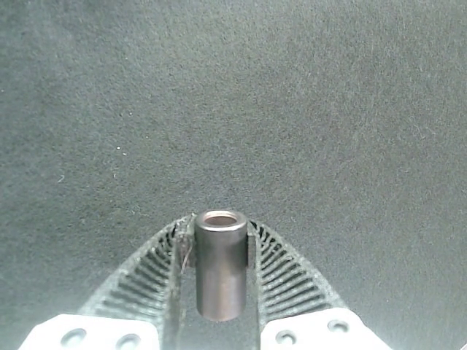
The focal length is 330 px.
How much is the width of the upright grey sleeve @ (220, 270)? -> 1.9 centimeters
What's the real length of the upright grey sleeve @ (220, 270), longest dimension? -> 4.1 centimeters
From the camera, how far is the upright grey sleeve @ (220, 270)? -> 12.1 centimeters
